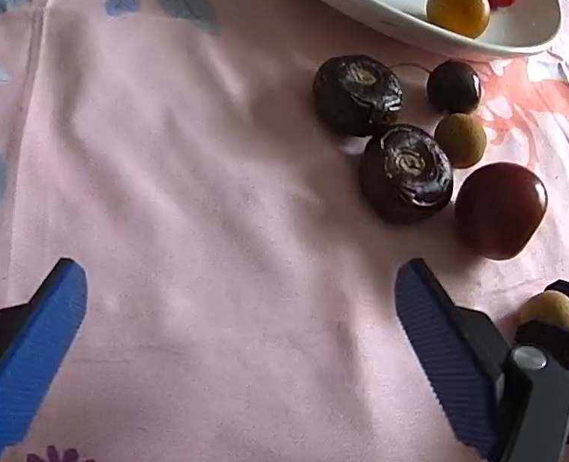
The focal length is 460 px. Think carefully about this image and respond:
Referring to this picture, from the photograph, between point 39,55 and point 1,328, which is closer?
point 1,328

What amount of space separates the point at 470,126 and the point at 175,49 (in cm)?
13.5

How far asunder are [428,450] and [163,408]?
9.0cm

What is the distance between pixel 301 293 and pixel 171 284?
4.4 centimetres

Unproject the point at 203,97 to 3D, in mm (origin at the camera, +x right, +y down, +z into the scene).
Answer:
(-33, -54, 180)

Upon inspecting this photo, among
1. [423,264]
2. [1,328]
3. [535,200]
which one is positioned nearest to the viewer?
[1,328]

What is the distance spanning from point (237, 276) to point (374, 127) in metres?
0.081

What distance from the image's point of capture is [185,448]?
0.416ft

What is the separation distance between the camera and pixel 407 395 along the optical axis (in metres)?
0.153

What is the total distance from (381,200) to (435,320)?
80 millimetres

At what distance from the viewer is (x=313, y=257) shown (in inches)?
6.57

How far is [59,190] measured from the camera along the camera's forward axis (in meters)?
0.147

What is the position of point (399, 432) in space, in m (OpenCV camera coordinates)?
(0.040, 0.070, 0.145)

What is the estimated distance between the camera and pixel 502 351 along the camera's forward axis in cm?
8.5

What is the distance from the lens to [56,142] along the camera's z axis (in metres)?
0.153

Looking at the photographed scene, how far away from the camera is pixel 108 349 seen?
5.23 inches

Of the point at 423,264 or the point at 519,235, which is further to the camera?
the point at 519,235

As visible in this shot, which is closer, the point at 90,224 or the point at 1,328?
the point at 1,328

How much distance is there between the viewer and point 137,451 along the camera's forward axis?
0.122 metres

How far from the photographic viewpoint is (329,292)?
0.163m

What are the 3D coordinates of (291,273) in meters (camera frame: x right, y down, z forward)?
(0.002, 0.015, 0.162)

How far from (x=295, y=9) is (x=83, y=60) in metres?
0.112

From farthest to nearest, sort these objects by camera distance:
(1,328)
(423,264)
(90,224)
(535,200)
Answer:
1. (535,200)
2. (90,224)
3. (423,264)
4. (1,328)
